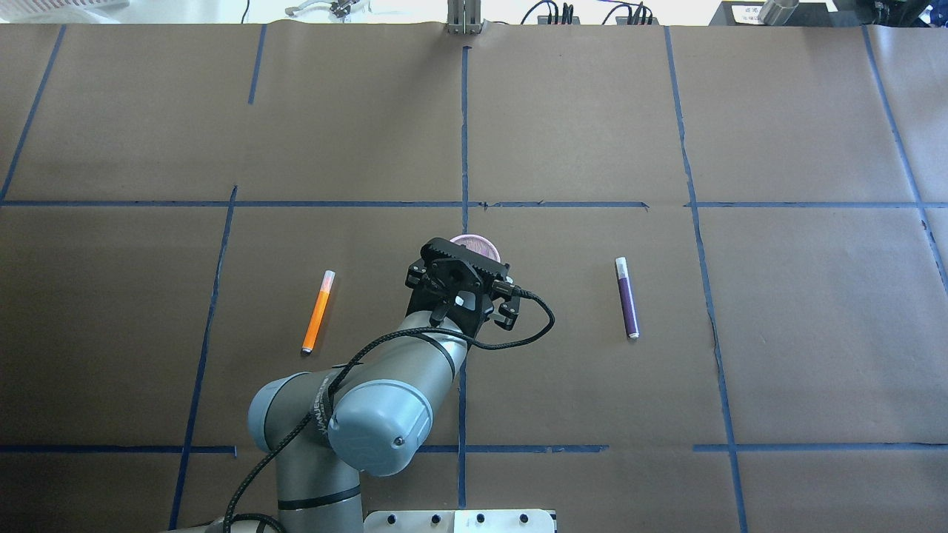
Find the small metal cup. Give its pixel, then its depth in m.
(776, 12), 1.075 m
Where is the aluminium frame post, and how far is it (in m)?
(464, 16), 0.993 m
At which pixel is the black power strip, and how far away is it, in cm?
(552, 17), 112.8 cm
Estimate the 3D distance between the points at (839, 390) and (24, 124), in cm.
145.1
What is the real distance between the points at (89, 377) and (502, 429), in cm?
63.2
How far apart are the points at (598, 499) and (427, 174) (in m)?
0.589
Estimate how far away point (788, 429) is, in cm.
76.9
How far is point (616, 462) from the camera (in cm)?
75.5
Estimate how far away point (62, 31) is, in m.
1.025
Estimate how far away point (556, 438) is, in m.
0.764
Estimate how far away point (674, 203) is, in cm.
90.2
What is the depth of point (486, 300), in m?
0.608
